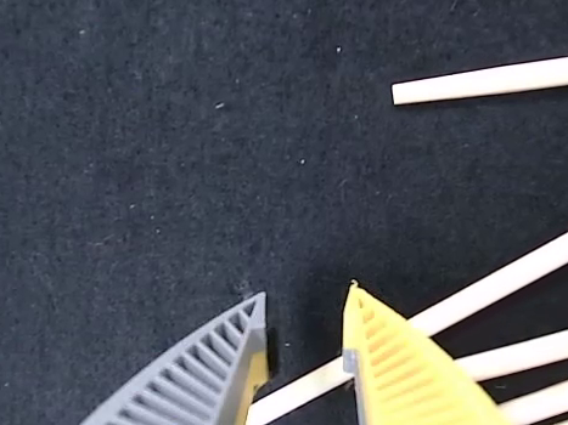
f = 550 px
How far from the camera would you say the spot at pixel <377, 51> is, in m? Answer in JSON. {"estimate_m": 0.130}
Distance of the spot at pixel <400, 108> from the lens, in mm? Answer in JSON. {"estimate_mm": 128}
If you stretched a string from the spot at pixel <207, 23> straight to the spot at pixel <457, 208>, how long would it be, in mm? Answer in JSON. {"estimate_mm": 75}
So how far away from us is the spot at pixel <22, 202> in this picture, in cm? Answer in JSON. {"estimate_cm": 14.7}
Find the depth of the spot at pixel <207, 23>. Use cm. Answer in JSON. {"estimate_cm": 13.8}
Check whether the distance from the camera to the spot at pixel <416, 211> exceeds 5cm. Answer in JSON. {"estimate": true}
